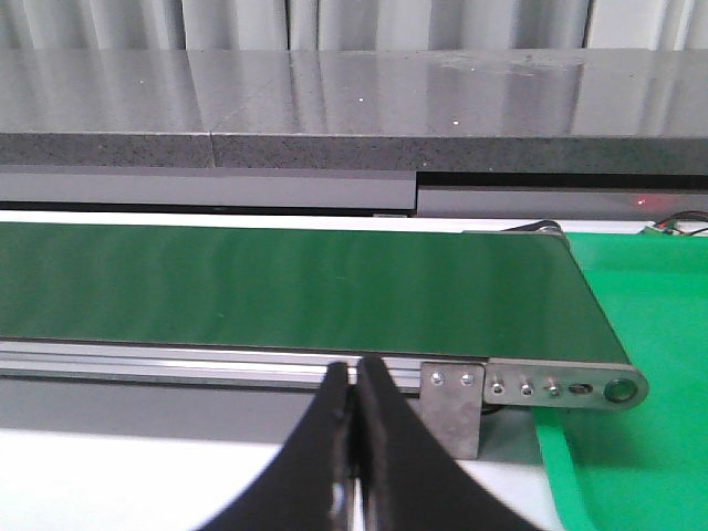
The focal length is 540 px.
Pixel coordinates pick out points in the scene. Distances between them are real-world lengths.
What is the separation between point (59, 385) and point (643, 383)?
1.220 ft

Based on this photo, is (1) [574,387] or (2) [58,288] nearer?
(1) [574,387]

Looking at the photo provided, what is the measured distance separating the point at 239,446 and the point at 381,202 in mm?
353

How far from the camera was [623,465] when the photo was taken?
0.312 m

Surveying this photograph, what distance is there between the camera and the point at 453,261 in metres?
0.388

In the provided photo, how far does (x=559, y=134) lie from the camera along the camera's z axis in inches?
22.20

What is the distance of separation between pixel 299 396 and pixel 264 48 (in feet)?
3.071

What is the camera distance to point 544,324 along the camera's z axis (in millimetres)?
320

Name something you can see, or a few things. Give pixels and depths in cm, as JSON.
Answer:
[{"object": "green mat", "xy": [642, 331], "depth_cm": 42.3}]

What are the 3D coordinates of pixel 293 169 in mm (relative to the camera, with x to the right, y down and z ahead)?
(-63, -92, 605)

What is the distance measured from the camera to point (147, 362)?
317 millimetres

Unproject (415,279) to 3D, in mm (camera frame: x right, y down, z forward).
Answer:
(44, 18, 367)

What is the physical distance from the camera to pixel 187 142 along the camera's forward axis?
593 mm

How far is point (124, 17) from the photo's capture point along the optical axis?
3.783 feet

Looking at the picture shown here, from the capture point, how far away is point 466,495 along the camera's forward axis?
0.067 m

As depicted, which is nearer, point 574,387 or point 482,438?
point 574,387

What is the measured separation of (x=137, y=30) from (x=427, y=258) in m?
1.045

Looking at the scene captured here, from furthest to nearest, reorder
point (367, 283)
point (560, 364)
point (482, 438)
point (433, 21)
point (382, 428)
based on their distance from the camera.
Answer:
point (433, 21) → point (367, 283) → point (482, 438) → point (560, 364) → point (382, 428)
